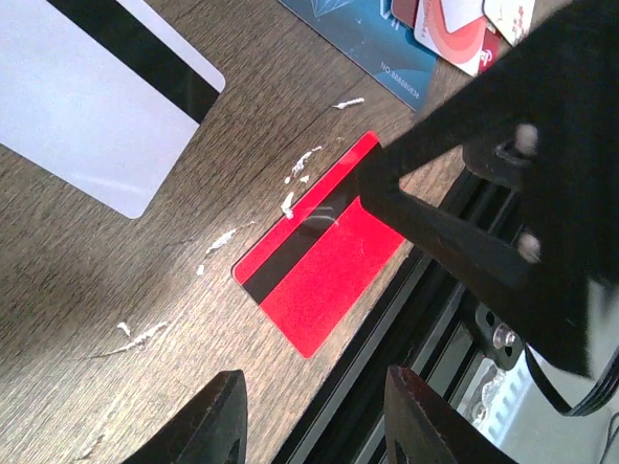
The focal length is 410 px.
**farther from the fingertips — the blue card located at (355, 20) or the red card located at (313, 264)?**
The blue card

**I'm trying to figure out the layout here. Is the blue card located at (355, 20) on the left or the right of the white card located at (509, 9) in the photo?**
Left

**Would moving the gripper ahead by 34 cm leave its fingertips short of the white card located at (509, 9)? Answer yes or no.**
No

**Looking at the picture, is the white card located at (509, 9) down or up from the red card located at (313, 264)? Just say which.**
Up

